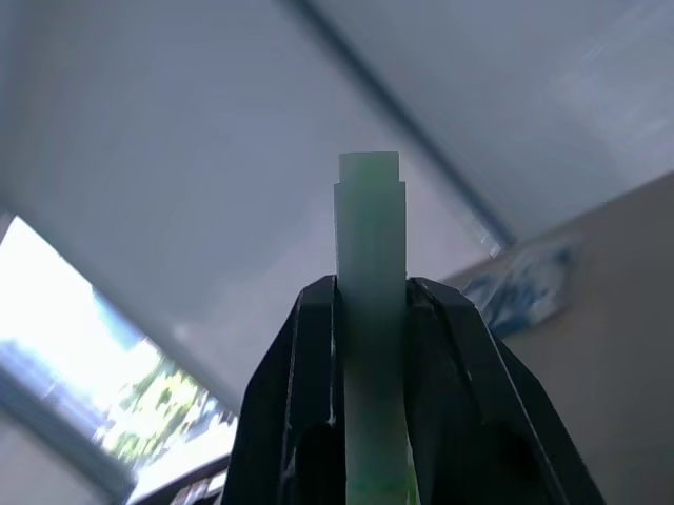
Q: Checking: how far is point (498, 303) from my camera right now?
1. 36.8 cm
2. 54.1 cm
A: 2. 54.1 cm
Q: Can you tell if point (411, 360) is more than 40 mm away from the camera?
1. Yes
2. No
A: 1. Yes
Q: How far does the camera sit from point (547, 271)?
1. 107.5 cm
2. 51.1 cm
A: 2. 51.1 cm
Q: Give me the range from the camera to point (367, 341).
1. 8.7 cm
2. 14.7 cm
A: 1. 8.7 cm
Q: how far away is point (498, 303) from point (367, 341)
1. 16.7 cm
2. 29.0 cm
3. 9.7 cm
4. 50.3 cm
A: 4. 50.3 cm
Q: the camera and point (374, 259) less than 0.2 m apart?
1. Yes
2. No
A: 1. Yes
